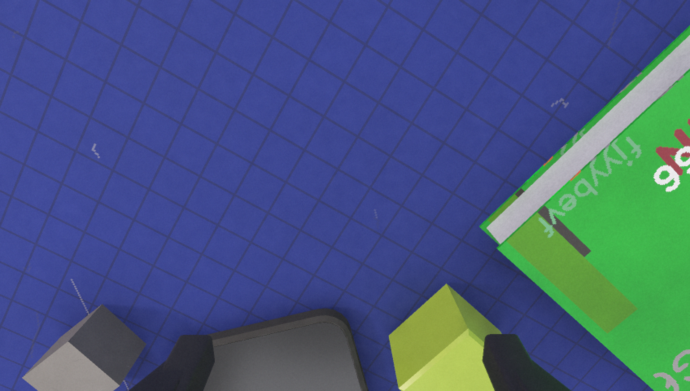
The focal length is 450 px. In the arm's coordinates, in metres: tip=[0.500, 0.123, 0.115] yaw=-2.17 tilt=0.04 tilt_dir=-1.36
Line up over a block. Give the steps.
Block: at (442, 346)
Where the gripper would land: (343, 245)
Gap right in the picture ≈ 0.032 m
Gap up in the picture ≈ -0.024 m
Picture right, in the arm's axes = (cos(yaw), sin(yaw)) = (cos(-2.17), sin(-2.17)) = (-0.564, -0.826)
Picture up, in the arm's axes = (-sin(yaw), cos(yaw)) = (0.826, -0.564)
Move = gap right × picture right + gap up × picture up = 0.032 × (-0.564, -0.826) + (-0.024) × (0.826, -0.564) = (-0.038, -0.013) m
Goal = tip + move = (0.500, 0.123) + (-0.038, -0.013) = (0.462, 0.110) m
Length of the move = √((-0.038)² + (-0.013)²) = 0.040 m
Lined up before the move (within 0.02 m)? 0.040 ≥ 0.02, so no
